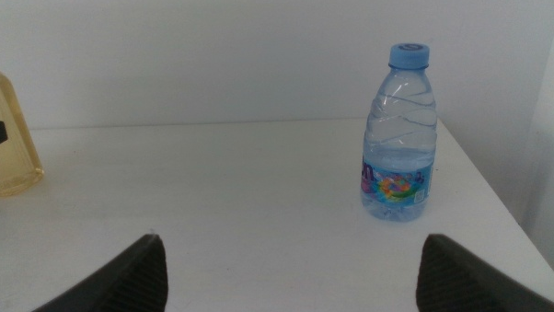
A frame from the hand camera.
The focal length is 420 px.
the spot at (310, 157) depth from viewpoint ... 0.542 m.
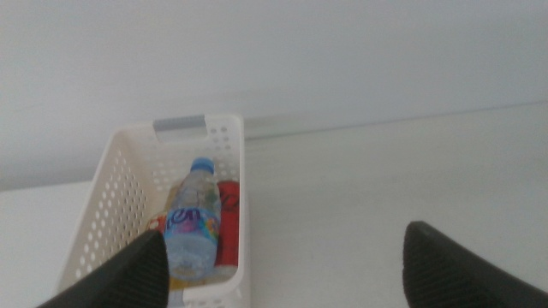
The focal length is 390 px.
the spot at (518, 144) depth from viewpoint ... 0.642 m.
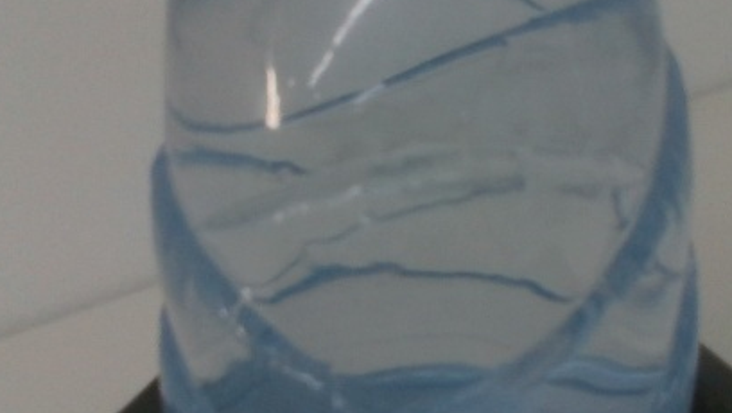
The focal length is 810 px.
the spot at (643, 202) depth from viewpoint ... 0.305 m.
